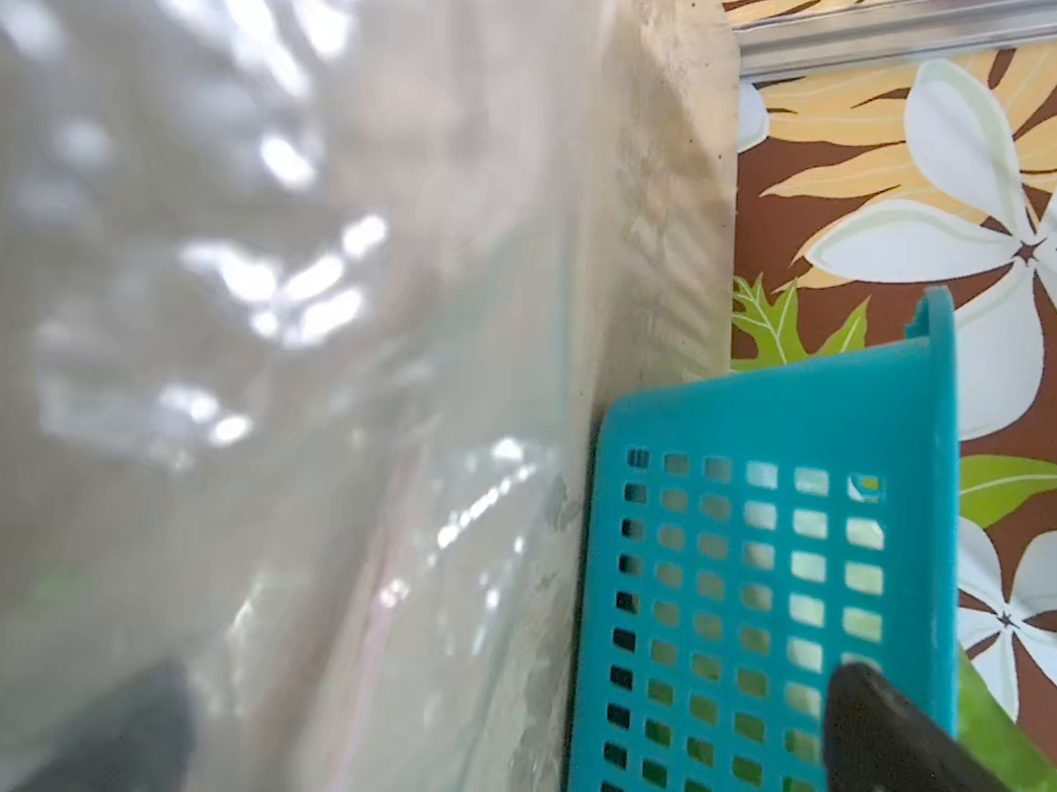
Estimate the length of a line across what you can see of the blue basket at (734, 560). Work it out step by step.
Physical span ≈ 11.0 cm
Opposite edges: (581, 609), (955, 609)
Span in pixels = 955 − 581 = 374 px
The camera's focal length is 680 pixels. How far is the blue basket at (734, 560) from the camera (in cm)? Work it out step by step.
Distance from the camera = focal length × physical span / span in pixels = 680 × 11.0 / 374 = 20.0 cm
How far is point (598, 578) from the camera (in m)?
0.228
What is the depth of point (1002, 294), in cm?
46.9
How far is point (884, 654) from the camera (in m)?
0.167
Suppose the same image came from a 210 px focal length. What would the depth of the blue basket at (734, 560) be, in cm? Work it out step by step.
Distance from the camera = focal length × physical span / span in pixels = 210 × 11.0 / 374 = 6.2 cm
